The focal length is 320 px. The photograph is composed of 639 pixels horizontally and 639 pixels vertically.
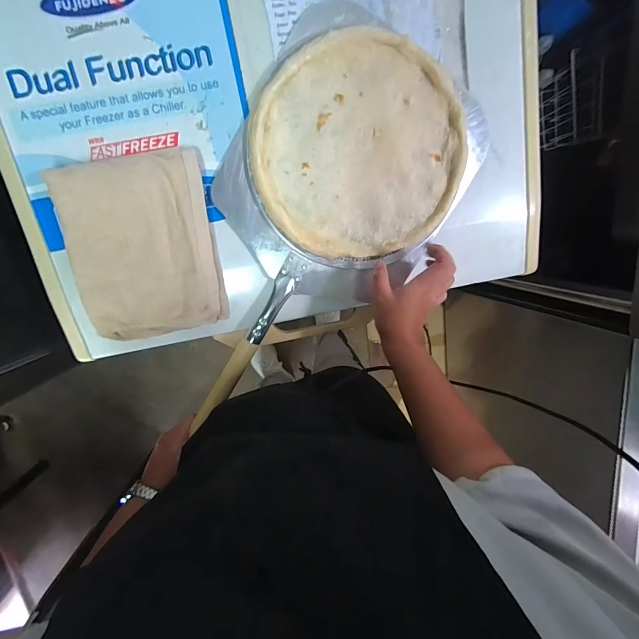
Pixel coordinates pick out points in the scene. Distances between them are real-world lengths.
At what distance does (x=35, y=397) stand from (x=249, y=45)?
1.567m

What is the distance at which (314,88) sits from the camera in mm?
410

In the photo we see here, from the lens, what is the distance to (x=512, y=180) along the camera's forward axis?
0.478m

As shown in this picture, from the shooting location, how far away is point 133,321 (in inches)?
17.90

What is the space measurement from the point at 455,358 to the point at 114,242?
1201 millimetres

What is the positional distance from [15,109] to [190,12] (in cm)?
24.8

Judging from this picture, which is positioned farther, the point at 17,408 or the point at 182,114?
the point at 17,408

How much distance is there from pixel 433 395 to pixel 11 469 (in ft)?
5.465

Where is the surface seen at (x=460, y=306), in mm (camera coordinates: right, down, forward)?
(546, -52, 1255)

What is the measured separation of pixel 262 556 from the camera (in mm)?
246

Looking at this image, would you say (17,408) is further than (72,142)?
Yes

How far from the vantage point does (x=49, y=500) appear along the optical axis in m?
1.174

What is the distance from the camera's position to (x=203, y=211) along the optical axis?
42.8 centimetres

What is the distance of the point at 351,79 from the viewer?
411 mm

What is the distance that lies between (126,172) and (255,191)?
15.9cm

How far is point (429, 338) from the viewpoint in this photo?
1292 millimetres

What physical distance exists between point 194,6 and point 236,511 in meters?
0.554

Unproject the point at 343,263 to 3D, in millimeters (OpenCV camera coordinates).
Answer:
(35, -82, 472)

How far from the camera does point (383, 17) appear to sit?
41.2 centimetres

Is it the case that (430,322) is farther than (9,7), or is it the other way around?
(430,322)

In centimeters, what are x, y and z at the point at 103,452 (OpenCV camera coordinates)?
(-82.3, 50.7, 123.3)
